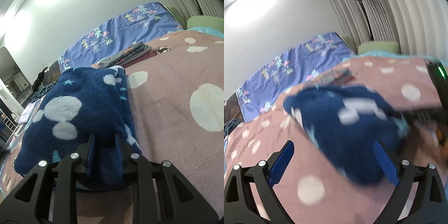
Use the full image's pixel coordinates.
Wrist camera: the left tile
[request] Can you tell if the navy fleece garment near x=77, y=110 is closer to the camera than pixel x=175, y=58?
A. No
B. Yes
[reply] B
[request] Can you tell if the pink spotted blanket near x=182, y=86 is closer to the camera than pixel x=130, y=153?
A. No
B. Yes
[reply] A
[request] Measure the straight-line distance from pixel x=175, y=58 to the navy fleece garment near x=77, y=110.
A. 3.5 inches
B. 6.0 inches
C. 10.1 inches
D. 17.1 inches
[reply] C
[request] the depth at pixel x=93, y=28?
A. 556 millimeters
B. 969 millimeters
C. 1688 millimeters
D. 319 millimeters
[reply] B
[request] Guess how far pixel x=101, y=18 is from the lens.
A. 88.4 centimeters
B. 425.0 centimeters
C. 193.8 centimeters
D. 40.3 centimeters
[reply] A
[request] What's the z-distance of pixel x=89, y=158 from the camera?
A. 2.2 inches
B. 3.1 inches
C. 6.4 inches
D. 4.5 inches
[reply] B
